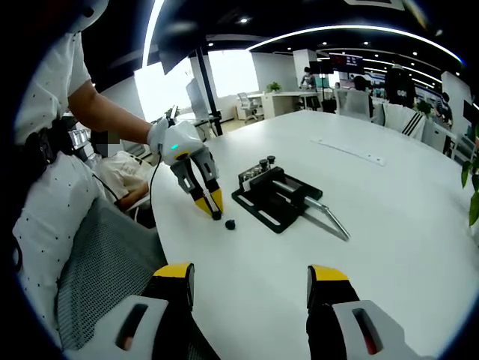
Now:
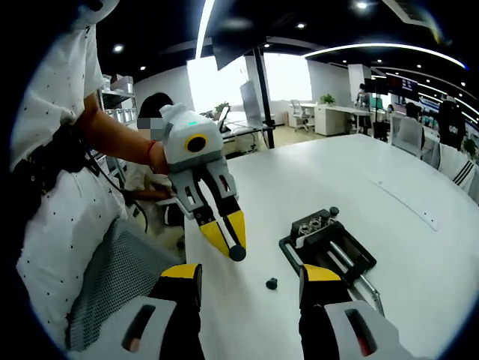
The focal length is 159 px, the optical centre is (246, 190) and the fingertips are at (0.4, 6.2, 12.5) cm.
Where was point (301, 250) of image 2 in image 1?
[250, 193]
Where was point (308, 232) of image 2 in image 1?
[251, 176]
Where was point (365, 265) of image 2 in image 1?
[310, 193]
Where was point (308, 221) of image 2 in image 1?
[251, 170]
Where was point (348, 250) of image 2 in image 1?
[291, 185]
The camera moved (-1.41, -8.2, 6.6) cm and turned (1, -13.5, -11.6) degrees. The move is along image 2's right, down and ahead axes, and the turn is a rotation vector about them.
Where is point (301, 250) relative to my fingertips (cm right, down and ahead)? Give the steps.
Match in image 1: (250, 193)
Lens distortion: too large to triangulate
Depth by eye: about 25.5 cm
Right of the camera: about 9.6 cm
Down from the camera: about 10.6 cm
Offset = (right, down, depth) - fingertips = (9.6, 10.6, 25.5) - (0.4, 6.2, 12.5) = (9.2, 4.4, 13.0) cm
Between the fingers? no
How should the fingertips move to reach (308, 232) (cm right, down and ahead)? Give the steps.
Match in image 1: (251, 176)
Lens distortion: too large to triangulate
Depth by eye: about 24.2 cm
Right of the camera: about 10.2 cm
Down from the camera: about 7.0 cm
Offset = (right, down, depth) - fingertips = (10.2, 7.0, 24.2) - (0.4, 6.2, 12.5) = (9.8, 0.8, 11.7) cm
Between the fingers? no
